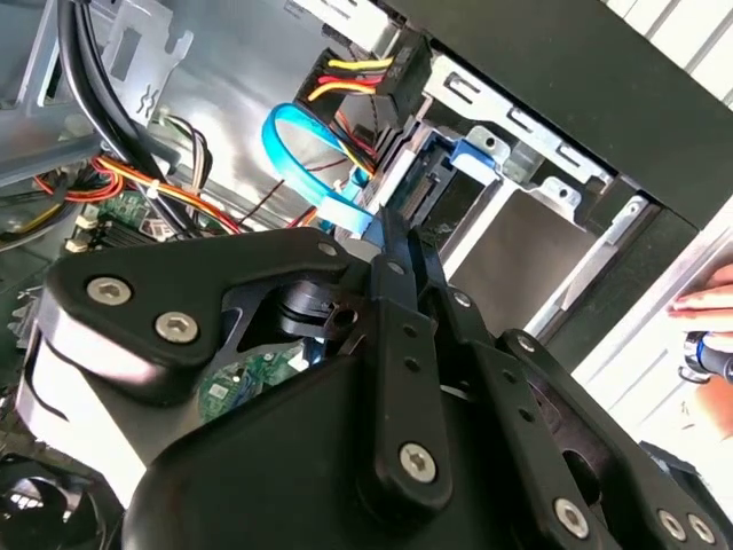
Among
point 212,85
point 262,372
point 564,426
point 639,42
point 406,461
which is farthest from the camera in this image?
point 262,372

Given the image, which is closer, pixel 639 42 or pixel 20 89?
pixel 639 42

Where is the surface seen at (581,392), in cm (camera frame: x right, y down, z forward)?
(5.1, 2.8, 10.6)

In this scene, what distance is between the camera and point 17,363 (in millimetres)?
355

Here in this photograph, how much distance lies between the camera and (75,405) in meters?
0.07

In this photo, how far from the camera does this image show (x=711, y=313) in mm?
350

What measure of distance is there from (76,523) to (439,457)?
357 mm

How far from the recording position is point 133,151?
217mm

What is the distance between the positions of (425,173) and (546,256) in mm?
89

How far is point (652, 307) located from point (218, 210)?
1.165 ft

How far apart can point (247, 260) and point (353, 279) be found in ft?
0.10

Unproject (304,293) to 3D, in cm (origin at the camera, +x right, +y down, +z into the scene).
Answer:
(-1.4, 0.5, 10.8)

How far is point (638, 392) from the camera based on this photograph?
1.358 feet

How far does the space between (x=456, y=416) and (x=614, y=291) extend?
0.12 metres

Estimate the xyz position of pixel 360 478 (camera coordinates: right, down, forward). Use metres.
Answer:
(-0.001, 0.029, 0.064)

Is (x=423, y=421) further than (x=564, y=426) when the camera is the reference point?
No

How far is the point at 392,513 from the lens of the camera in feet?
0.20

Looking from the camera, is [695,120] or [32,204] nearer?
[695,120]

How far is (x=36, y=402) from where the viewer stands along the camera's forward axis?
0.08 metres

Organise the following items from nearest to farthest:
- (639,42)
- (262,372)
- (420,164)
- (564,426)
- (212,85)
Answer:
1. (564,426)
2. (639,42)
3. (420,164)
4. (212,85)
5. (262,372)

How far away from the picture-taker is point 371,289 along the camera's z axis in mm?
107

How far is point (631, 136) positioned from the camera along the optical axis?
0.15 metres

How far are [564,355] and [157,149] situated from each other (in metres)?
0.28
